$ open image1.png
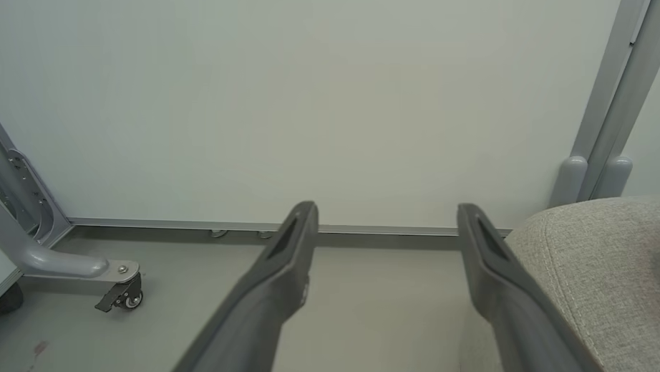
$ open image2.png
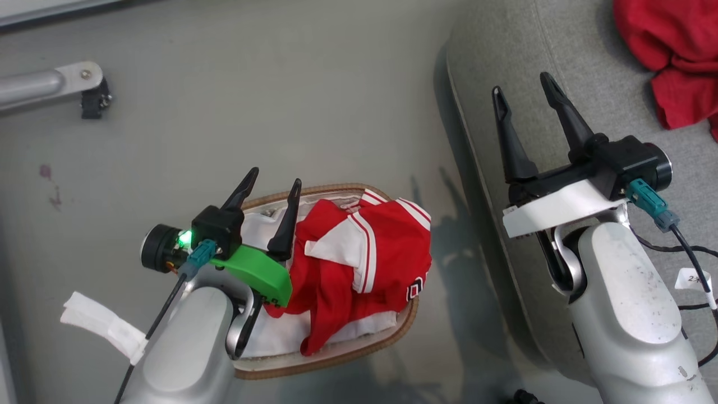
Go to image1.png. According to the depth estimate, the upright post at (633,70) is 42.2 cm from the camera.
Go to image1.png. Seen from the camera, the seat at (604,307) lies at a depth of 19.7 cm.
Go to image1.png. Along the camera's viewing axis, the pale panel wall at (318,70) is 49.9 cm out.
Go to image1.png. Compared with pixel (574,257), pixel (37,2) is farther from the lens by 27.4 cm.
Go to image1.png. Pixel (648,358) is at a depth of 16.5 cm.
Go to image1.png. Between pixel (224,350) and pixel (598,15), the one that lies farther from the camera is pixel (598,15).
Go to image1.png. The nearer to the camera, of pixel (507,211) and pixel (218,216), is pixel (507,211).
